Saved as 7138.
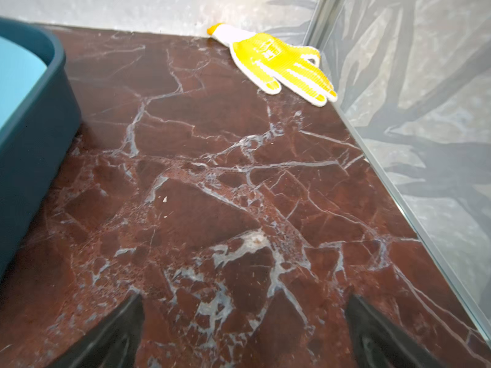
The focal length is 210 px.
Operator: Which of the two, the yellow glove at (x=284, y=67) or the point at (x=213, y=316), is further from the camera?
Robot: the yellow glove at (x=284, y=67)
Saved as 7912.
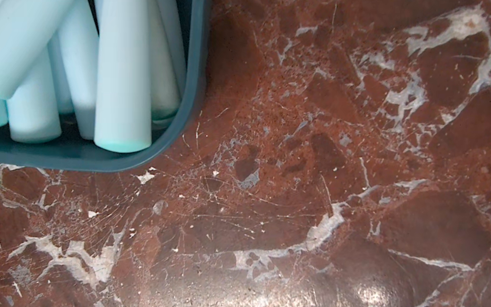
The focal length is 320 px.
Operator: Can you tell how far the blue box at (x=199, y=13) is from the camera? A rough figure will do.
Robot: about 6 inches
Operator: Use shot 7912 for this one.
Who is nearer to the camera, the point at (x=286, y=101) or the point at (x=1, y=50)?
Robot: the point at (x=1, y=50)
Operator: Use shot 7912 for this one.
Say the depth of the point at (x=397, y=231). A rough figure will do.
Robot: about 9 inches
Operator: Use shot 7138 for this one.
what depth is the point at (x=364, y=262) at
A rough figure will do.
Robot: about 8 inches
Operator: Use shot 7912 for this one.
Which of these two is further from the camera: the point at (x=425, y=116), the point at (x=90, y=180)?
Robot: the point at (x=90, y=180)
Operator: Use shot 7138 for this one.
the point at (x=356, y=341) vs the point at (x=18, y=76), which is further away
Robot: the point at (x=18, y=76)
